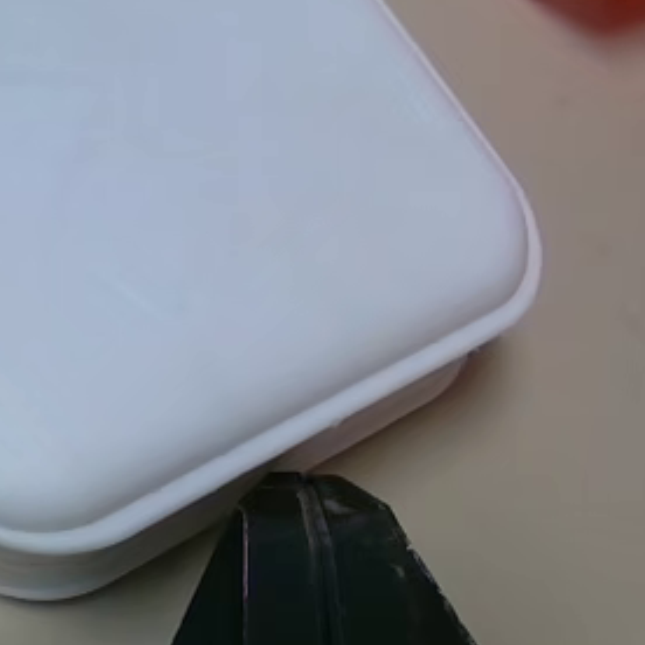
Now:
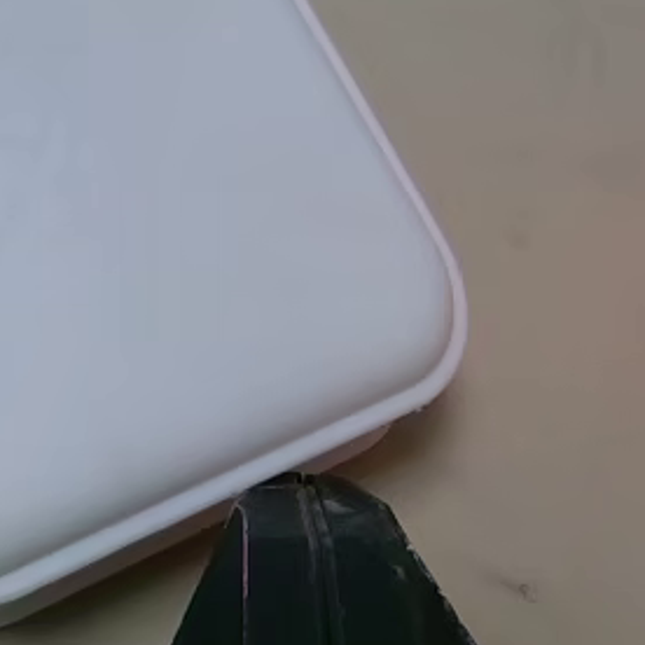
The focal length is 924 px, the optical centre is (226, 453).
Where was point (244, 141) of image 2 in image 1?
out of view
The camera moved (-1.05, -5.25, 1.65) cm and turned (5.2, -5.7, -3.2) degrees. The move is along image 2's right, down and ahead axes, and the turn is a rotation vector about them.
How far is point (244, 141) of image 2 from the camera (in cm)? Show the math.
Match in image 1: out of view, so can't triangulate
Depth by eye ≈ 12.7 cm
